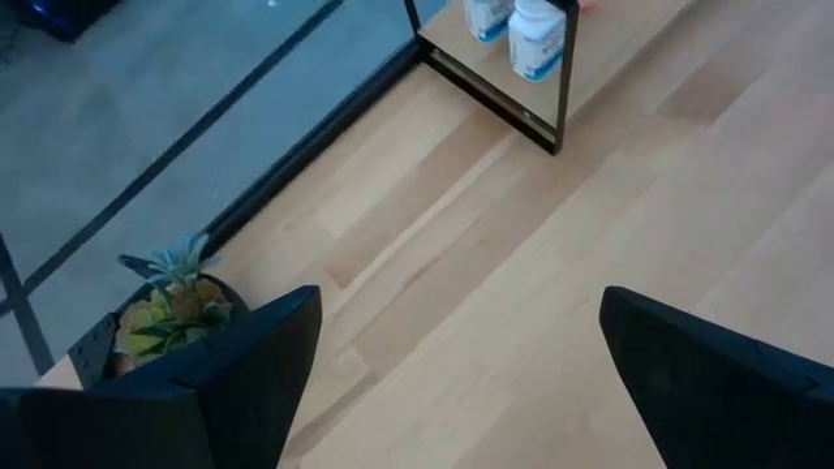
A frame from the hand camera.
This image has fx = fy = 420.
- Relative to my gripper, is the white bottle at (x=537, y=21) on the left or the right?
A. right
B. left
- A. right
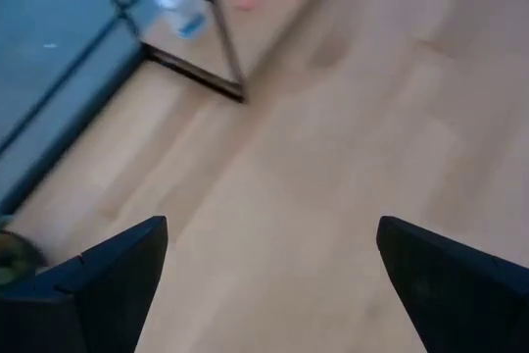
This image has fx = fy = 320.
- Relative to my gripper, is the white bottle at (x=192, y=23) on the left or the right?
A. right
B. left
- B. left
